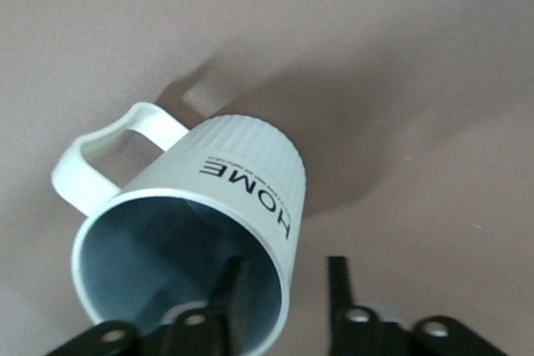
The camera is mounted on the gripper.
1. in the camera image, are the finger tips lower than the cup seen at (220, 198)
Yes.
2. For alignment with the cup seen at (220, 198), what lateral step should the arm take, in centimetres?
That's 2.2 cm to the left.
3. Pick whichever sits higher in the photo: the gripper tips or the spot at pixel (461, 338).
In the photo, the gripper tips appear higher than the spot at pixel (461, 338).
